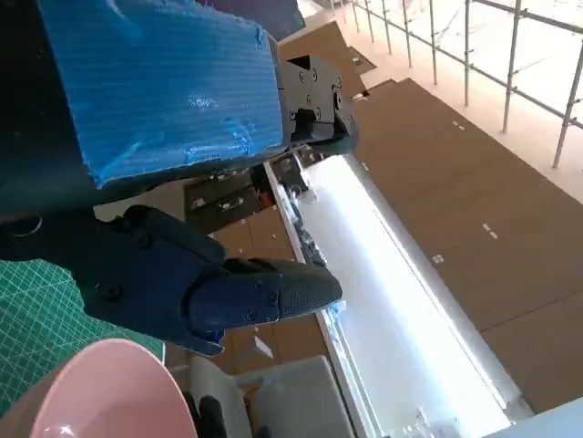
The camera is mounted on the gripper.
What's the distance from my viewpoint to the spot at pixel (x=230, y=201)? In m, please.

3.12 m

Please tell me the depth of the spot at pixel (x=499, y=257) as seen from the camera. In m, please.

1.96 m

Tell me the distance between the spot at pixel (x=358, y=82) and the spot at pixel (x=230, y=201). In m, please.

2.16 m

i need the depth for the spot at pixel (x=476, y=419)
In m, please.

1.71 m

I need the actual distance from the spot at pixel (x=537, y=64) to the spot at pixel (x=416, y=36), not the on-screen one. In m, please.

1.54 m

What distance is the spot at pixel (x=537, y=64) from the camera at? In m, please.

2.85 m

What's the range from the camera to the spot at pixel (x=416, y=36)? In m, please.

4.01 m

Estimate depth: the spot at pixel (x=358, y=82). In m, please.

4.11 m

